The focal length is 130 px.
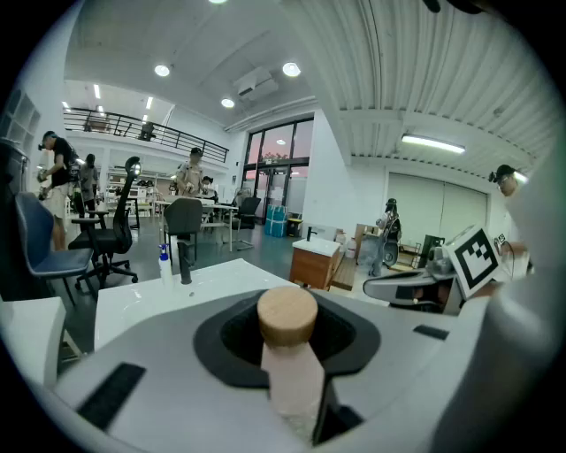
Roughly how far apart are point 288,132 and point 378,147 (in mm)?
3530

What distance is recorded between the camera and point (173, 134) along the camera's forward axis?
145.00 inches

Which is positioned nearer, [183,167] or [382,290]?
[382,290]

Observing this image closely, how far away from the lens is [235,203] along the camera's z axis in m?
5.225

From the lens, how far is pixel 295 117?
4207 mm

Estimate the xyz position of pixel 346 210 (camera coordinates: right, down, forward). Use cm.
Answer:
(176.1, -40.0, 348.6)

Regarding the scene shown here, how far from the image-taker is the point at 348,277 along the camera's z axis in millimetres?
2090

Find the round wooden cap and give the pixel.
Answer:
(288, 315)

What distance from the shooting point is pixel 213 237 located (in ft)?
8.761

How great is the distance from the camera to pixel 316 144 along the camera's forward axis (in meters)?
3.781

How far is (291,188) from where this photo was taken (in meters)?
4.673

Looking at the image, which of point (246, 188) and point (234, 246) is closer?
point (234, 246)

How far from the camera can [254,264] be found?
5.780 ft

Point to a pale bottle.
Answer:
[292,380]

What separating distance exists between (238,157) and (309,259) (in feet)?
19.597

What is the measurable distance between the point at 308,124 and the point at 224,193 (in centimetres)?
466.8

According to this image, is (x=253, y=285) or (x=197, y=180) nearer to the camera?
(x=253, y=285)

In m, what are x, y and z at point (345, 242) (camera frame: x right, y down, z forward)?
(1.731, 0.510, 3.472)

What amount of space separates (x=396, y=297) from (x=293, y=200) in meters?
4.619
